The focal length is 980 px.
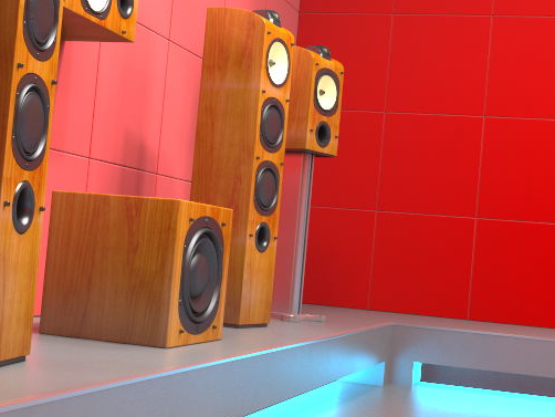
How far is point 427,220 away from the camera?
483 centimetres

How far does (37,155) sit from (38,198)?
0.29 feet

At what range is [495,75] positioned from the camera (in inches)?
188

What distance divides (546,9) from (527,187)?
0.87 m

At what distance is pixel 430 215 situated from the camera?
15.8ft

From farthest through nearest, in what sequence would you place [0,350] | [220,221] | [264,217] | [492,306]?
[492,306] > [264,217] > [220,221] > [0,350]

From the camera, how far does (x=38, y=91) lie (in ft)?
6.20

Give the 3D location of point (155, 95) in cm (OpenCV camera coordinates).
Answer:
(-44, -41, 359)

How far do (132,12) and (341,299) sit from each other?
7.91 ft

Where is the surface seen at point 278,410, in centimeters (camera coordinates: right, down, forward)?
(0, 64, 312)

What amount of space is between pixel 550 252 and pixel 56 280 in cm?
285

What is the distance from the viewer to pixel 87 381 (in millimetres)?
1738

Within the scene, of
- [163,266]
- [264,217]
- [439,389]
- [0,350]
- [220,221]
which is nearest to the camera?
[0,350]

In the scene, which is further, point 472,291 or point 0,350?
point 472,291

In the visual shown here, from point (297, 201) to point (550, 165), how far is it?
60.8 inches

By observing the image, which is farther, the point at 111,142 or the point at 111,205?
the point at 111,142

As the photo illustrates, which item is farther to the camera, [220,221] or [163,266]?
[220,221]

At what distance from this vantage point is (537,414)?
349cm

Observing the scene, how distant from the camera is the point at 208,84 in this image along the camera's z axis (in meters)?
3.24

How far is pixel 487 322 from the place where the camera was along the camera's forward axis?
184 inches

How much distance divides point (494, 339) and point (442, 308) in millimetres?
869

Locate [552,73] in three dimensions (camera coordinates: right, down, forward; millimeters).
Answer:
(1325, -651, 4683)

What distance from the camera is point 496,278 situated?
4698 mm
